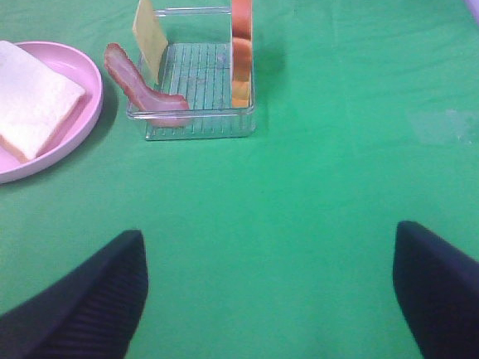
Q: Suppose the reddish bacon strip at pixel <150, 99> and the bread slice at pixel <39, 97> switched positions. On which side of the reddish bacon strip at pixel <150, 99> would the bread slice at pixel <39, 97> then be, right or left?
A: Right
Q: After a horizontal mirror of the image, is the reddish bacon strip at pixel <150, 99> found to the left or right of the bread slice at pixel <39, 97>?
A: Left
